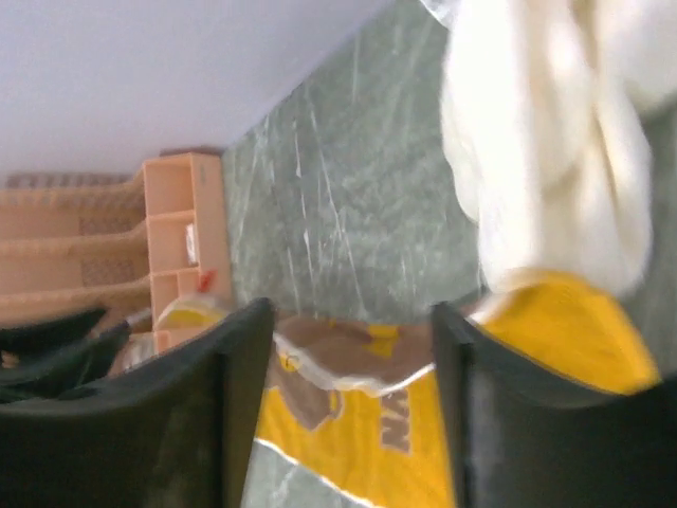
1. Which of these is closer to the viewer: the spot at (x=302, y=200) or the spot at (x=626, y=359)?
The spot at (x=626, y=359)
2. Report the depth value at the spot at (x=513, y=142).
~21.0 cm
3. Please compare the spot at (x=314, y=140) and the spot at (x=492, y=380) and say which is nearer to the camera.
The spot at (x=492, y=380)
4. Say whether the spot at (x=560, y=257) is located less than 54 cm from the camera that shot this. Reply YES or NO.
YES
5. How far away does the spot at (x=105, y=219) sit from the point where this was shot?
~80.8 cm
